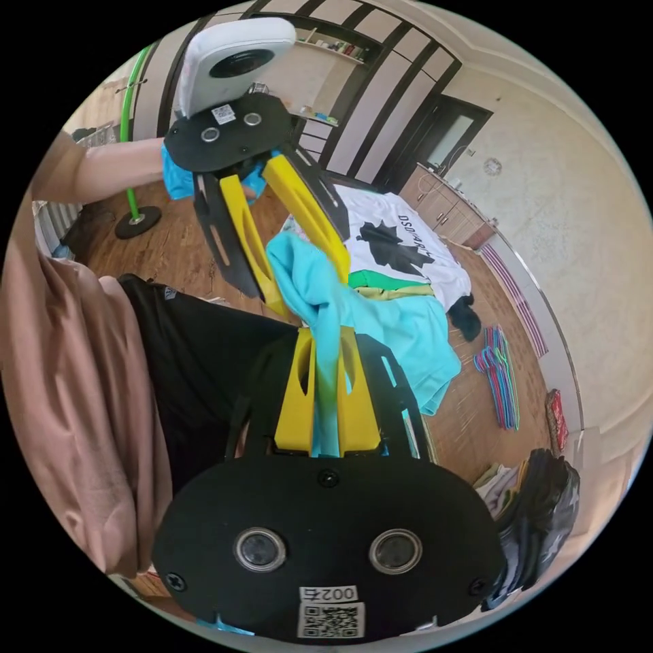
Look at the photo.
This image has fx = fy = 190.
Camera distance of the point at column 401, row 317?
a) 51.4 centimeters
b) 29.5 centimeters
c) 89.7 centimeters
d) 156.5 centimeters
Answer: a)
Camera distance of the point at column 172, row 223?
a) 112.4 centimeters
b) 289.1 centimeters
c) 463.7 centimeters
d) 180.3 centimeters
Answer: a)
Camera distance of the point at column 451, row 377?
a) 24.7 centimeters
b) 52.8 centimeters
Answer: b)
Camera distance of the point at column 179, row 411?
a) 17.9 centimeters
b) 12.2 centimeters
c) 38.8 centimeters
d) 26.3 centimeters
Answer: a)
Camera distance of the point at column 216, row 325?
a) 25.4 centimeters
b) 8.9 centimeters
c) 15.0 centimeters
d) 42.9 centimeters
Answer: a)
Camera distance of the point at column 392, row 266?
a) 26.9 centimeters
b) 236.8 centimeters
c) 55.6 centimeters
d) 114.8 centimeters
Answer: c)
